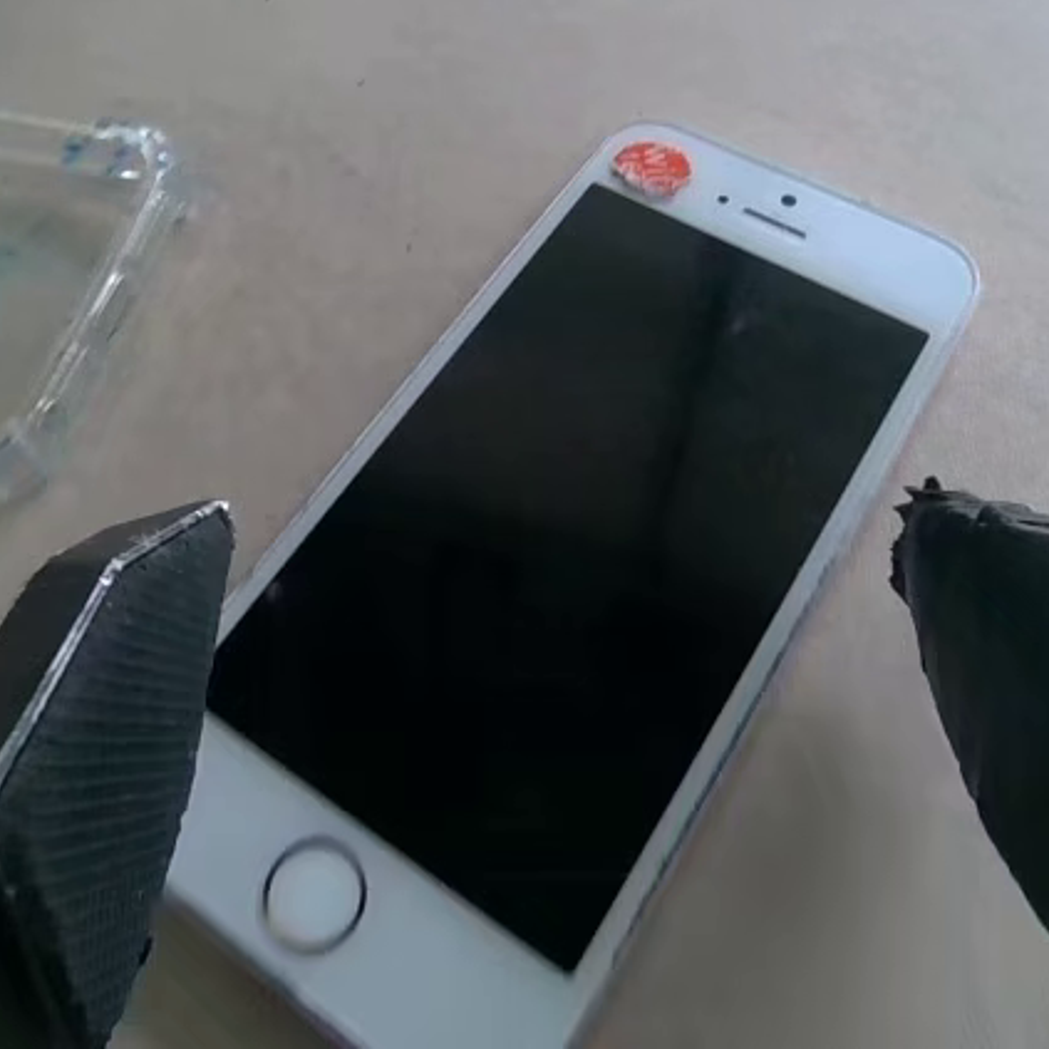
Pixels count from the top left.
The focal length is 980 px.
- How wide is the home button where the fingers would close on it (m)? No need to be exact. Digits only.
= 0.01
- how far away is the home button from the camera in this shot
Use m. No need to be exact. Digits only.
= 0.10
